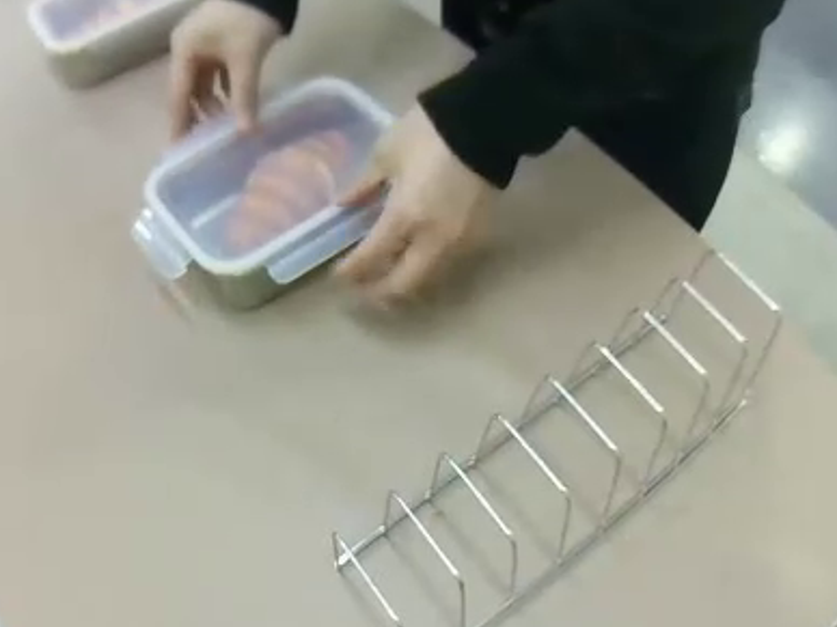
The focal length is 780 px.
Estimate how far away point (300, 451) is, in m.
0.526
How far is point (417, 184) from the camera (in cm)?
48.2
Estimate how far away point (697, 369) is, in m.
0.519
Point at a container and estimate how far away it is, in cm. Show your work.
Pixel: (242, 210)
Edge pixels: (153, 266), (388, 114)
Span in the image = sqrt((388 - 153)^2 + (266 - 114)^2) = 280 px
Actual span: about 22.4 cm
Depth = focal length * actual span / span in the image = 780 * 22.4 / 280 = 62.4 cm
